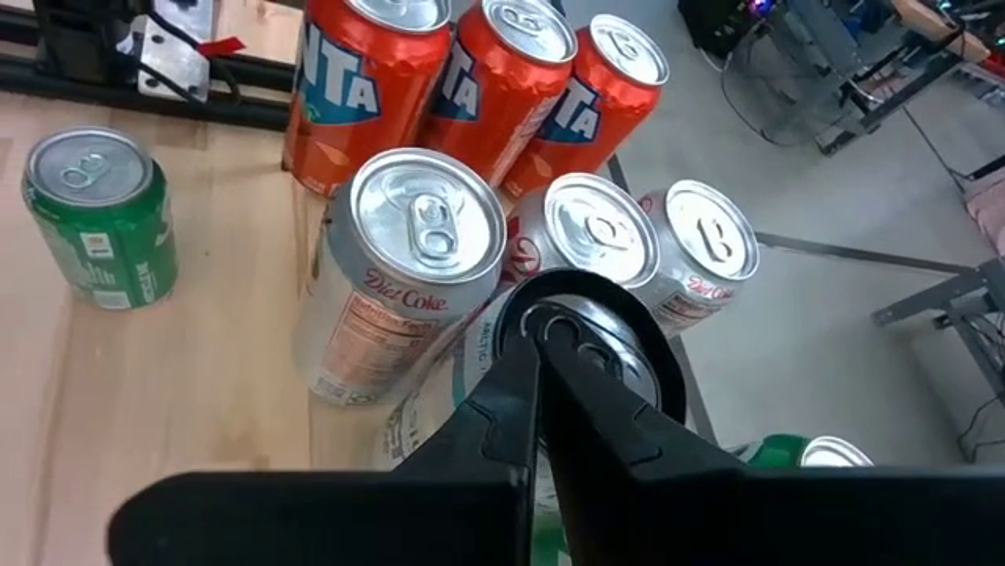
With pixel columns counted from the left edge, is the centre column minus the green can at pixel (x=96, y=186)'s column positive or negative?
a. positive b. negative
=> a.
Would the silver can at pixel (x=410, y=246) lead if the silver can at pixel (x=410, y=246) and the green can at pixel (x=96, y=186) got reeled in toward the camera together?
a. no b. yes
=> b.
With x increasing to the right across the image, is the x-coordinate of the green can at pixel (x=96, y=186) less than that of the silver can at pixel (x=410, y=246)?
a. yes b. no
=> a.
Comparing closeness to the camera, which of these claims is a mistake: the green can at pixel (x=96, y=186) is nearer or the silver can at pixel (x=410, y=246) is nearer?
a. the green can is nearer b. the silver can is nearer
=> a.
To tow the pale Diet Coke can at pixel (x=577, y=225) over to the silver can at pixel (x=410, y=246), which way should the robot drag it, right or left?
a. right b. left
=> b.
